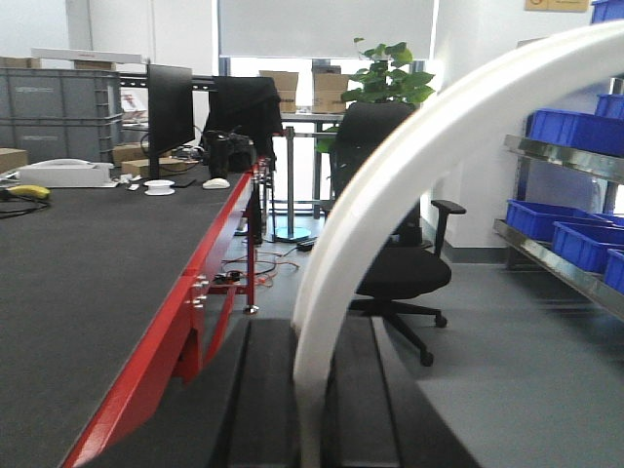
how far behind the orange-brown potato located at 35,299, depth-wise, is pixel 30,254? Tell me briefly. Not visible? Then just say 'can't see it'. can't see it
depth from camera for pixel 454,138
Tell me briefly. Estimated at 8 cm.
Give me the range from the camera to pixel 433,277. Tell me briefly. Estimated at 189 cm.
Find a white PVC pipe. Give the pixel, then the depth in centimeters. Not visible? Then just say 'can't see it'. 409,166, 8 cm
